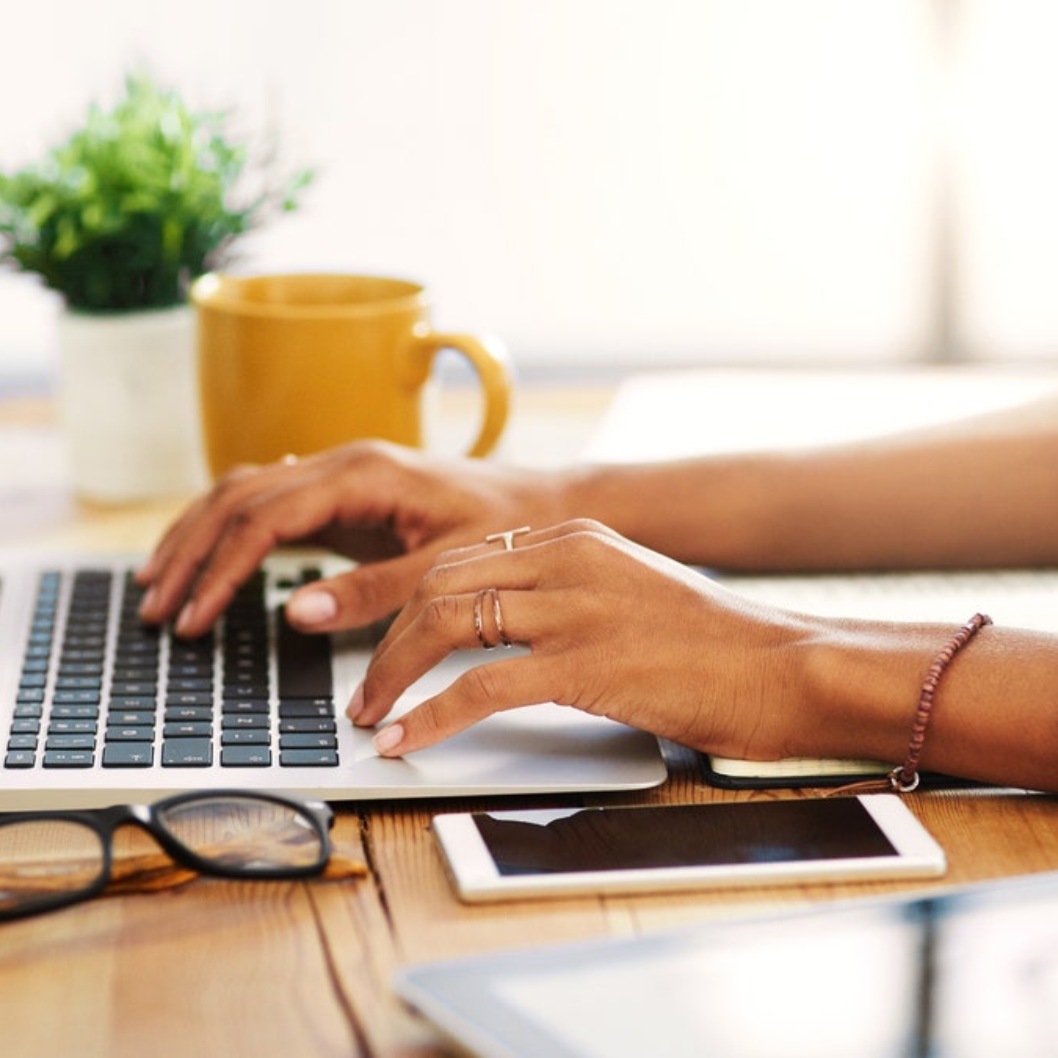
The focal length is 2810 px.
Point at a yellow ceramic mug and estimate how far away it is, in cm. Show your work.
Position in the image: (325, 364)
Edge pixels: (201, 364), (510, 372)
Apparent size = √((510 − 201)² + (372 − 364)²) = 309 px
Physical size ≈ 12.1 cm
Depth = focal length × physical size / apparent size = 2810 × 12.1 / 309 = 110.0 cm
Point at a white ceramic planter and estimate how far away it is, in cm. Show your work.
Position in the image: (130, 403)
Edge pixels: (118, 315), (144, 497)
Apparent size = √((144 − 118)² + (497 − 315)²) = 184 px
Physical size ≈ 7.6 cm
Depth = focal length × physical size / apparent size = 2810 × 7.6 / 184 = 116.1 cm
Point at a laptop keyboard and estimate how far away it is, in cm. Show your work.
Position in the image: (166, 684)
Edge pixels: (24, 673), (333, 702)
Apparent size = √((333 − 24)² + (702 − 673)²) = 310 px
Physical size ≈ 9.8 cm
Depth = focal length × physical size / apparent size = 2810 × 9.8 / 310 = 88.8 cm
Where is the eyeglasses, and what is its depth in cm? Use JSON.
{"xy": [91, 862], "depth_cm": 77.2}
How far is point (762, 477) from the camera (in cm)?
101.8
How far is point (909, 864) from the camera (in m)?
0.77
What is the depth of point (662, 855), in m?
0.78
